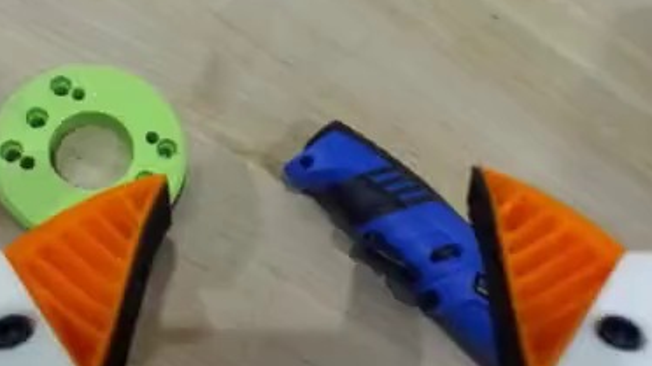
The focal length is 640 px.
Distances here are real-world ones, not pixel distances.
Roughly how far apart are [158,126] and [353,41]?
0.137 m

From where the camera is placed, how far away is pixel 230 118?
0.345 m

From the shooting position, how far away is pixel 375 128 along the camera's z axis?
375 millimetres

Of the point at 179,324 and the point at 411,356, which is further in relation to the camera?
the point at 411,356

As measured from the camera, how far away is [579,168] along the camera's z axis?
420 millimetres

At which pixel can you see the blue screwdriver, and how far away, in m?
[407,230], 0.325 m

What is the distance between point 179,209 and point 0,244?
8.4cm

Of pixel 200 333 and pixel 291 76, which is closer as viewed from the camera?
pixel 200 333

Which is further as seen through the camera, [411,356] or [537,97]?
[537,97]

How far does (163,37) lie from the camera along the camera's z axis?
0.343 metres

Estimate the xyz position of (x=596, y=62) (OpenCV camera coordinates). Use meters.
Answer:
(0.187, -0.084, 0.448)

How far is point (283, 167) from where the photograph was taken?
1.144ft

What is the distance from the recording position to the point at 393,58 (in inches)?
15.40

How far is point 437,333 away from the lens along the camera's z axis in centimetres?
35.6

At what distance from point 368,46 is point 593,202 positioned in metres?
0.175

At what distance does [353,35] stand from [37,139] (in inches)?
7.50

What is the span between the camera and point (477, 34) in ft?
1.375

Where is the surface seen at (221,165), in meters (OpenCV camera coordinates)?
(-0.055, -0.009, 0.336)
